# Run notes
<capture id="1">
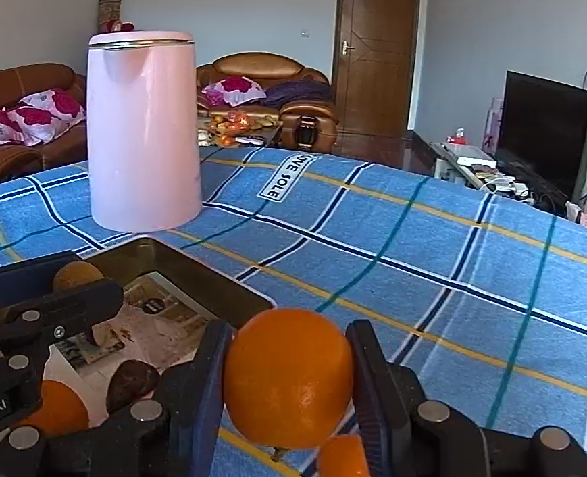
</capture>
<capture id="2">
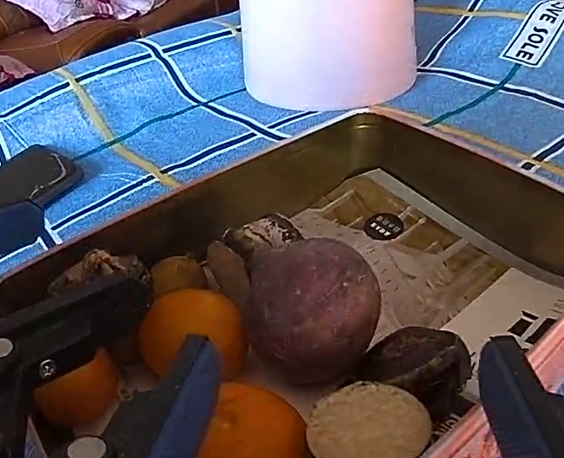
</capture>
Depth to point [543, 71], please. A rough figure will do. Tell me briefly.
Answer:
The depth is 0.35 m.
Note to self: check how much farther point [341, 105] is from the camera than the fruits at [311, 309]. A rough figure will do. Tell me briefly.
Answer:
I'd say 0.21 m.
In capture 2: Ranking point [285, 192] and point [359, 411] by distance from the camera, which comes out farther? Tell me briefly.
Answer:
I think point [285, 192].
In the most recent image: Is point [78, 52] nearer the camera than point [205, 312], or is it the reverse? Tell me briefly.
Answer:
Point [205, 312], by the look of it.
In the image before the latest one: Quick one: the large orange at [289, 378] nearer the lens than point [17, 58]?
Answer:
Yes.
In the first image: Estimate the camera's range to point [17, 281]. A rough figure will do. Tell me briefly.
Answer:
Depth: 0.16 m.
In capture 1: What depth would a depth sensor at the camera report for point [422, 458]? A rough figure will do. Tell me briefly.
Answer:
That's 0.07 m.
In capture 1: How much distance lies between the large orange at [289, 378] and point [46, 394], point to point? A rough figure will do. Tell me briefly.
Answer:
Best guess: 0.16 m.
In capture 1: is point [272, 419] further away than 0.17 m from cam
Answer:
No.
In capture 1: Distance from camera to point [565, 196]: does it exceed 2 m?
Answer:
No.
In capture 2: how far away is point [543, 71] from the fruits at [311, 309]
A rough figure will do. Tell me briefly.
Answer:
My estimate is 0.30 m.
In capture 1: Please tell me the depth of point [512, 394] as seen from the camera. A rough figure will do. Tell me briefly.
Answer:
It's roughly 0.25 m from the lens.
